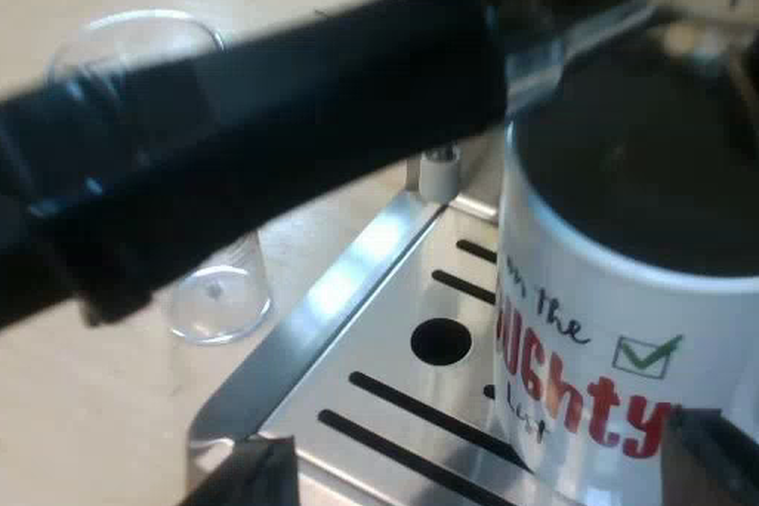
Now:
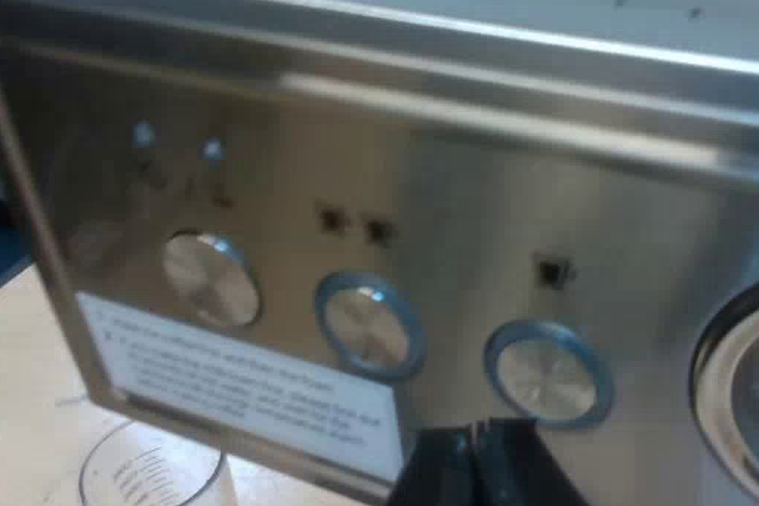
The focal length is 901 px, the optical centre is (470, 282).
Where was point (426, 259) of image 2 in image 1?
out of view
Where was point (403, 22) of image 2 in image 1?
out of view
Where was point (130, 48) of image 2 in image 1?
out of view
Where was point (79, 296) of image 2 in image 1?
out of view
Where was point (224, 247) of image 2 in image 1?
out of view
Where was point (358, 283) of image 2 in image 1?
out of view
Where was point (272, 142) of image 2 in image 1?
out of view
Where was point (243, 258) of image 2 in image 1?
out of view
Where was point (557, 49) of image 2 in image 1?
out of view
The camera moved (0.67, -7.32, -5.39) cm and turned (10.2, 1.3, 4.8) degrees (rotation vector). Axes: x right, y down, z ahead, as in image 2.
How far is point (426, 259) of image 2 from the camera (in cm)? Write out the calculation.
Match in image 1: out of view, so can't triangulate
Estimated depth: about 12.8 cm
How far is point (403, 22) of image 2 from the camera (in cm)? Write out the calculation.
Match in image 1: out of view, so can't triangulate
Estimated depth: about 11.0 cm
